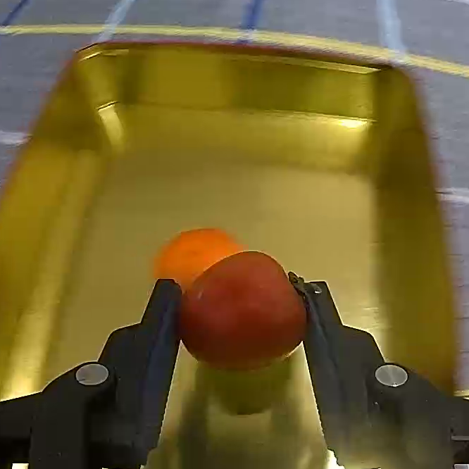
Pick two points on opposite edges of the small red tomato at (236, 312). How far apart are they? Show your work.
Actual span ≈ 3.0 cm
Edges: (210, 267), (266, 364)
Span in the image = √((266 - 210)² + (364 - 267)²) = 112 px
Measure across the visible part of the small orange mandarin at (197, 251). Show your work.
Actual span ≈ 3.2 cm
Edges: (158, 278), (225, 232)
Span in the image = √((225 - 158)² + (278 - 232)²) = 81 px
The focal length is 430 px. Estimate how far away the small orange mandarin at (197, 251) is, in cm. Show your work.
Depth = focal length × actual span / span in the image = 430 × 3.2 / 81 = 17.0 cm
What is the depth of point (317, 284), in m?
0.114
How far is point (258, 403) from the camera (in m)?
0.160
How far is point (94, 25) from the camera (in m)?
0.301
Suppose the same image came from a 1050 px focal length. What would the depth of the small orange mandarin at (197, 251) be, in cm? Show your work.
Depth = focal length × actual span / span in the image = 1050 × 3.2 / 81 = 41.5 cm
